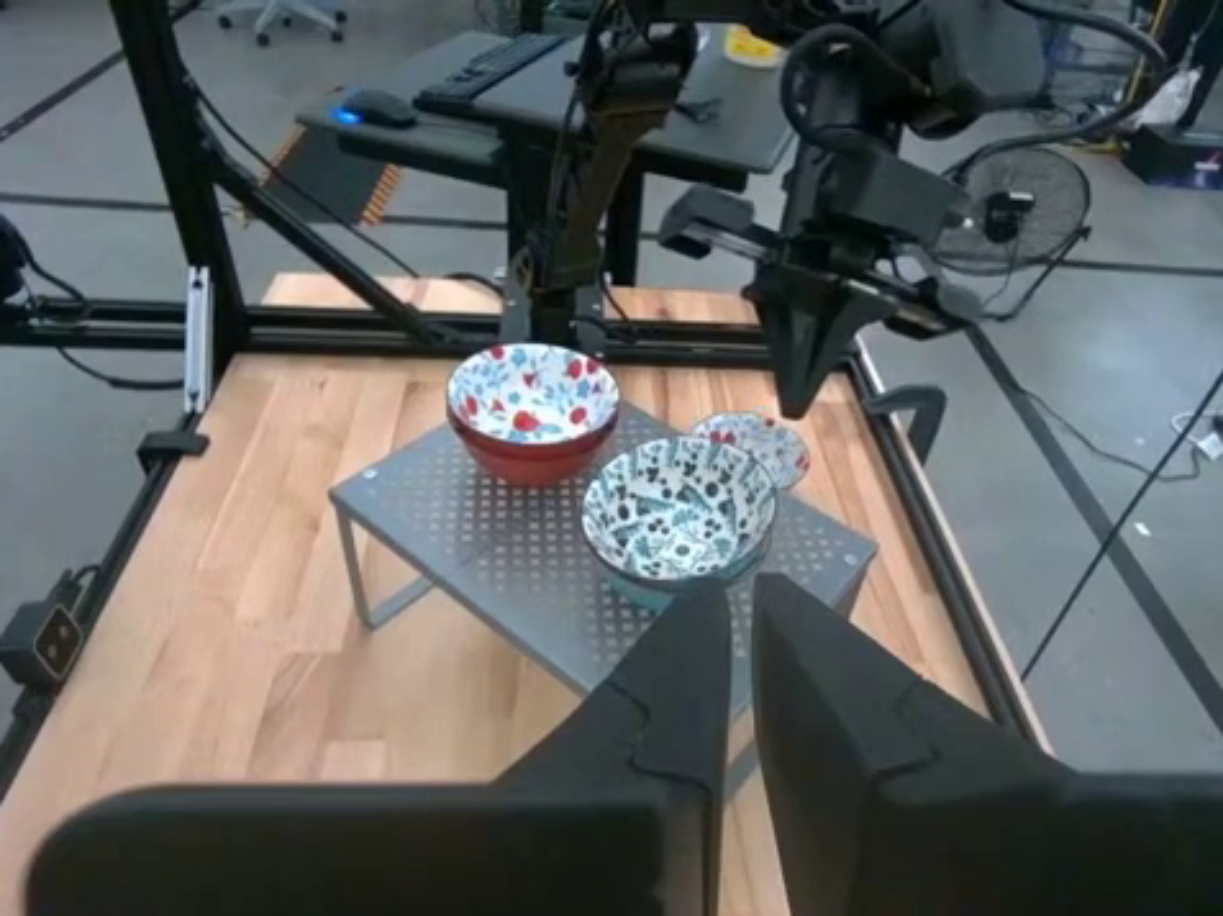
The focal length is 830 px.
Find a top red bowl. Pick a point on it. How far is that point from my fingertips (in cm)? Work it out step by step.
Where the fingertips would meet: pixel (745, 608), depth ≈ 10.9 cm
Top red bowl: pixel (532, 396), depth ≈ 59.4 cm
Forward = object depth − fingertip depth = 59.4 − 10.9 = 48.5 cm
Right of the fingertips ≈ -10.5 cm
Down from the fingertips ≈ -6.9 cm
Distance = √(forward² + right² + down²) = √(48.5² + (-10.5)² + (-6.9)²) = 50.1 cm
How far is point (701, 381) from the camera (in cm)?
97.5
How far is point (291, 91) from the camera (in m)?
3.541
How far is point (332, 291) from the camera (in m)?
1.011
